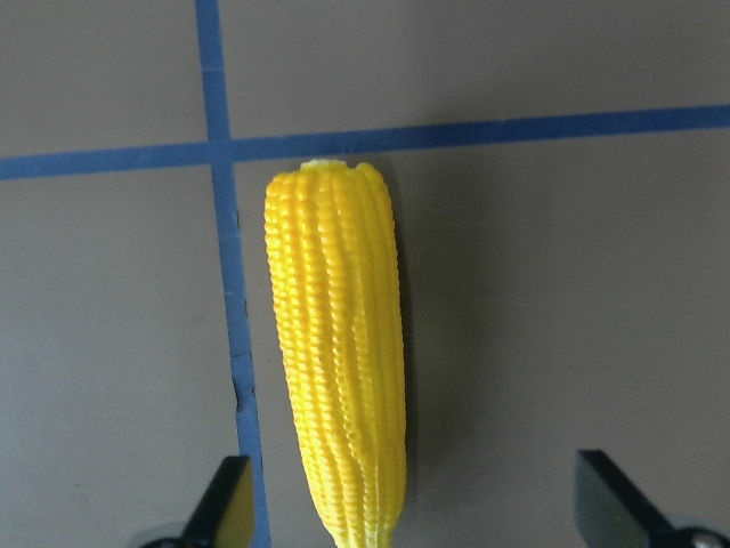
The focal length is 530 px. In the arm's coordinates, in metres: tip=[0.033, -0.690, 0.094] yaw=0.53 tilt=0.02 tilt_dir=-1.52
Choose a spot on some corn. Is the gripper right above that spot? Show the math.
Corn: at (331, 239)
Going straight down, the gripper lands at: (399, 400)
Error right in the image ~ -0.026 m
Error up in the image ~ 0.067 m
Image right, in the arm's axes = (cos(yaw), sin(yaw)) = (cos(0.53), sin(0.53)) = (0.863, 0.506)
Image up, in the arm's axes = (-sin(yaw), cos(yaw)) = (-0.506, 0.863)
Move = error right * image right + error up * image up = -0.026 * (0.863, 0.506) + 0.067 * (-0.506, 0.863) = (-0.056, 0.045) m
New position = tip + move = (0.033, -0.690) + (-0.056, 0.045) = (-0.023, -0.645) m
Length of the move = sqrt((-0.056)**2 + 0.045**2) = 0.072 m
Lined up (within 0.02 m)? 0.072 >= 0.02, so no
